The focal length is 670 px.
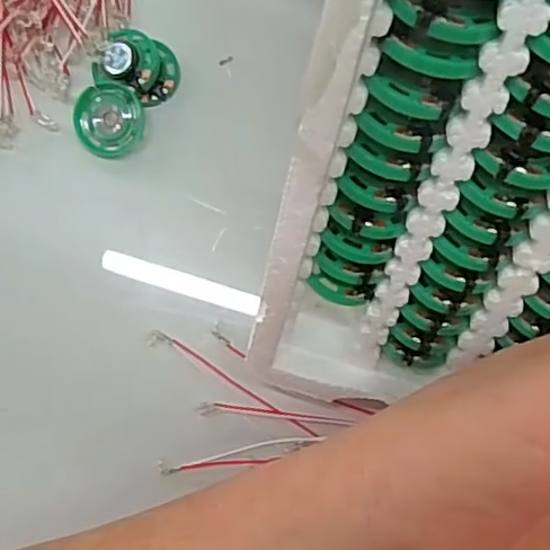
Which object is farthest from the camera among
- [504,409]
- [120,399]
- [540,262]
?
[120,399]

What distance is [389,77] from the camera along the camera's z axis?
16.6cm

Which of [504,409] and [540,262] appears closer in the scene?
[504,409]

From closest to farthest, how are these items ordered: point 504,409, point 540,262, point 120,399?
point 504,409
point 540,262
point 120,399

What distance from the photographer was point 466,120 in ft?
0.541

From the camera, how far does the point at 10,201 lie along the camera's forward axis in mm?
275

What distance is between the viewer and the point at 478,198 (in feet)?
0.588

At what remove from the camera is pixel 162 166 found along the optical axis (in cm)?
28.4

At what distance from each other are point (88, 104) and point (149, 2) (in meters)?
0.055

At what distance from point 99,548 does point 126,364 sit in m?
0.089

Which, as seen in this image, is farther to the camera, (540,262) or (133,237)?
(133,237)

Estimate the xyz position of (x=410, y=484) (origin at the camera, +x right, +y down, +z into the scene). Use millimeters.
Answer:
(32, 50, 160)

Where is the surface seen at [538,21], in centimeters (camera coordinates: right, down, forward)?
(5.7, -5.5, 14.3)

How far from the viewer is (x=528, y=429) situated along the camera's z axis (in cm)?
15.2

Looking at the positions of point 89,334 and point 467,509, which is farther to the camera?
point 89,334

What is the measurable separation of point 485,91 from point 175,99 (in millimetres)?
157

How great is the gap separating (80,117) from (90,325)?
82 millimetres

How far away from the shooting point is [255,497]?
174 mm

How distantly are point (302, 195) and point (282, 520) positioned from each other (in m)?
0.083

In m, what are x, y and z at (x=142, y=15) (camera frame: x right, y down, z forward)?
(-0.056, -0.109, 0.283)

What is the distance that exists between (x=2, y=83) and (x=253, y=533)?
0.676ft

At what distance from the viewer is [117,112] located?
26.8 cm

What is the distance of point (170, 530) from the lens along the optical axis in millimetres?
182
